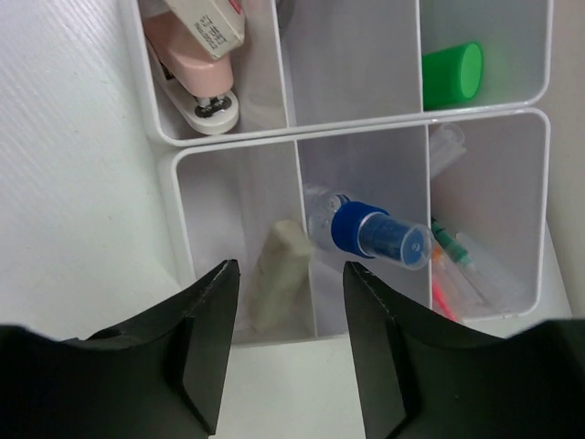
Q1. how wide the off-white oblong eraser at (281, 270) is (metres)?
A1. Maybe 0.023 metres.

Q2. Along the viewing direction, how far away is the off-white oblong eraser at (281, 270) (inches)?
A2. It's about 6.3 inches away.

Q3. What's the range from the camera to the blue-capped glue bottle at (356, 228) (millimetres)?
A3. It's roughly 148 millimetres from the lens.

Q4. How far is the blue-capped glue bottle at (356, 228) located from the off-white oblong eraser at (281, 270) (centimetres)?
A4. I'd say 3.8 centimetres.

